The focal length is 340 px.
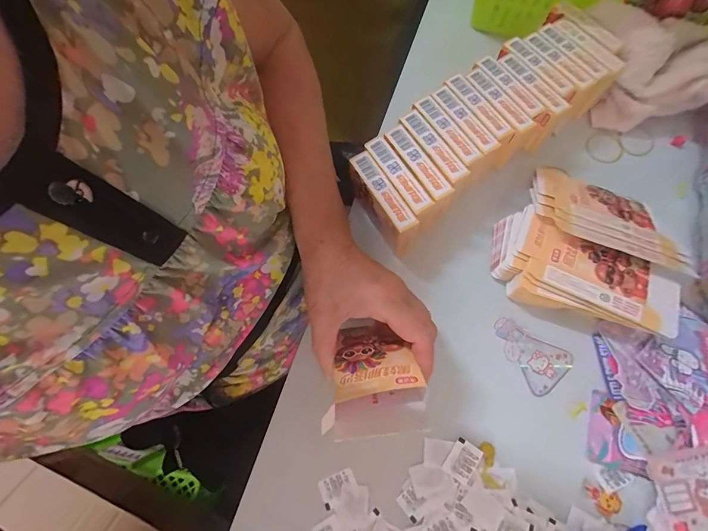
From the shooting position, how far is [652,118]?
0.390m

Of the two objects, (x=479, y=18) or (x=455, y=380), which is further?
(x=479, y=18)

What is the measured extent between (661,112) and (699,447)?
1.143 feet

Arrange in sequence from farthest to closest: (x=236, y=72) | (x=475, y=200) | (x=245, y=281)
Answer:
(x=475, y=200)
(x=245, y=281)
(x=236, y=72)

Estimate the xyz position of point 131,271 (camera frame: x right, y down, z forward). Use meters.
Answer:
(-0.120, 0.003, 0.183)

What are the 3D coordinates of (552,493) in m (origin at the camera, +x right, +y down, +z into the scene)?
(0.170, 0.195, 0.289)

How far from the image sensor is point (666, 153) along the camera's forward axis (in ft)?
1.284

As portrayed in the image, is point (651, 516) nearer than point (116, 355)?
No

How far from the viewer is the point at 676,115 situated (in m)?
0.387

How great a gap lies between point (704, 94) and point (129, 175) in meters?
0.544

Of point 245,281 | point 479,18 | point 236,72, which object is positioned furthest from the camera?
point 479,18

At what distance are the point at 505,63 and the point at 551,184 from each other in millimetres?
136

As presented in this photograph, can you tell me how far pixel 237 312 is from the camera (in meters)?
0.275

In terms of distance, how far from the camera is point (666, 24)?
1.165 feet

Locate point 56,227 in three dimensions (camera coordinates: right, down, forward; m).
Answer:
(-0.129, -0.017, 0.146)

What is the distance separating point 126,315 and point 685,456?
443 mm

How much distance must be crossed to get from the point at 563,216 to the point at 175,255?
0.338 metres

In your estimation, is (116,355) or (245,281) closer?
(116,355)

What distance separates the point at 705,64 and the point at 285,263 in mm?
462

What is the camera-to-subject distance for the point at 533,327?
334mm

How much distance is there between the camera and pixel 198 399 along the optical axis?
0.321 metres

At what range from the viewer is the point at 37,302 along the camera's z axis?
153mm

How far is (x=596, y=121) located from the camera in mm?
392
